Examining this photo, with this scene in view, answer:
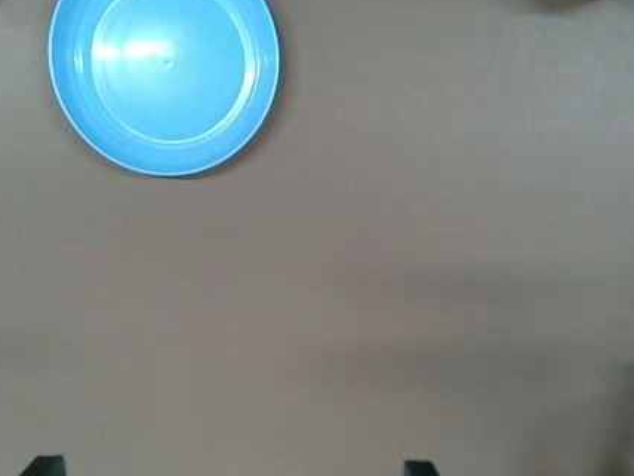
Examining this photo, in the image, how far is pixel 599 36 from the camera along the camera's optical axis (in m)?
0.552

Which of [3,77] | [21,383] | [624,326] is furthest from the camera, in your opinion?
[624,326]

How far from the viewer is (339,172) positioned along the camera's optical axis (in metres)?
0.550

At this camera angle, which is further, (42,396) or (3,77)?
(42,396)

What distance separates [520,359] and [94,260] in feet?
1.453

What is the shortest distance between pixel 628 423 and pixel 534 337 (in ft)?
0.497

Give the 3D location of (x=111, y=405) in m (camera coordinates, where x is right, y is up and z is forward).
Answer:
(-0.211, -0.172, 0.569)

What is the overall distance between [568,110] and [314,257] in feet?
0.904

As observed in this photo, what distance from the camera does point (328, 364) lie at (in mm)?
583

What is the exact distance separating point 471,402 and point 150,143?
41.7 centimetres

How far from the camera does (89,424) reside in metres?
0.570

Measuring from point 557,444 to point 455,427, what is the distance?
0.116 meters

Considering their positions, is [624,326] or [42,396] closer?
[42,396]

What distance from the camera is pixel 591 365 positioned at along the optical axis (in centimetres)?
61.0

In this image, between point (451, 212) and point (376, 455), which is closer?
point (451, 212)

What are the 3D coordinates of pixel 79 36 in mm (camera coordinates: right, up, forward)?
(-208, 176, 493)

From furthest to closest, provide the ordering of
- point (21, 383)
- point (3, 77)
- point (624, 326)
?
point (624, 326) → point (21, 383) → point (3, 77)

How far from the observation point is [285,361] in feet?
1.895

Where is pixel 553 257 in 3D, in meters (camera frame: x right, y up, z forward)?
(0.234, -0.020, 0.585)

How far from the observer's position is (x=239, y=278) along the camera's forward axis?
1.831 ft

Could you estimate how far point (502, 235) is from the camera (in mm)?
576

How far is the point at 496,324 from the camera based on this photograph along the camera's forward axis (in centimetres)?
59.2

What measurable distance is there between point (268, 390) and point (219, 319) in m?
0.091
